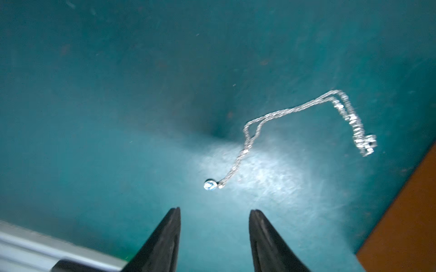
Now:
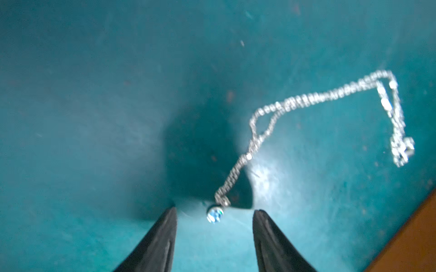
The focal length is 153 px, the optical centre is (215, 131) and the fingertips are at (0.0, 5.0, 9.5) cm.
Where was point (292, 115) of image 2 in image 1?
[272, 123]
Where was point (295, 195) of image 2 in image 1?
[284, 178]
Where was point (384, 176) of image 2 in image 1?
[356, 165]
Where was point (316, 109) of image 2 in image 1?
[288, 119]
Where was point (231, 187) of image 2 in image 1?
[233, 173]
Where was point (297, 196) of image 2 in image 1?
[286, 179]
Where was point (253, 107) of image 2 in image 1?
[245, 120]
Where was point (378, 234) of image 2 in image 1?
[365, 214]
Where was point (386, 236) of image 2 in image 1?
[373, 216]
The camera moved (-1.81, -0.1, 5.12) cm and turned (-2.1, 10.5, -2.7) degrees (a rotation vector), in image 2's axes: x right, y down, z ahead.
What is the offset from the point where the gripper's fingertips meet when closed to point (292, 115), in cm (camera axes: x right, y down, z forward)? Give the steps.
Match in image 1: (272, 123)
Lens distortion: small
Corrected for the turn = (272, 123) rotated by (2.1, -10.5, 2.7) degrees = (242, 120)
Shift in x = 242 - 292 = -50 px
Pixels from centre = 242 - 215 = 27 px
Depth = (focal length * move right - pixels from centre * move ahead) / shift = (153 * (-1.81) - 27 * 5.12) / (-50) = (-276.93 - 138.24) / (-50) = -415.17 / (-50) = 8.3 cm
Right of the camera = (x - centre x) * depth / focal length = (292 - 215) * 8.3 / 153 = 4.2 cm
Down from the camera = (y - centre y) * depth / focal length = (115 - 131) * 8.3 / 153 = -0.9 cm
Offset = (right, down, depth) - fingertips = (4.2, -0.9, 8.3) - (0.0, 5.0, 9.5) = (4.2, -5.9, -1.2) cm
Between the fingers? no
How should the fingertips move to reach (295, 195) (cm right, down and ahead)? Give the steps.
Match in image 1: (284, 178)
Lens distortion: small
Corrected for the turn = (284, 178) rotated by (2.1, -10.5, 2.7) degrees = (250, 172)
Shift in x = 250 - 295 = -45 px
Pixels from centre = 250 - 215 = 35 px
Depth = (focal length * move right - pixels from centre * move ahead) / shift = (153 * (-1.81) - 35 * 5.12) / (-45) = (-276.93 - 179.2) / (-45) = -456.13 / (-45) = 10.1 cm
Right of the camera ~ 5.3 cm
Down from the camera ~ 3.9 cm
Offset = (right, down, depth) - fingertips = (5.3, 3.9, 10.1) - (0.0, 5.0, 9.5) = (5.3, -1.1, 0.6) cm
Between the fingers? no
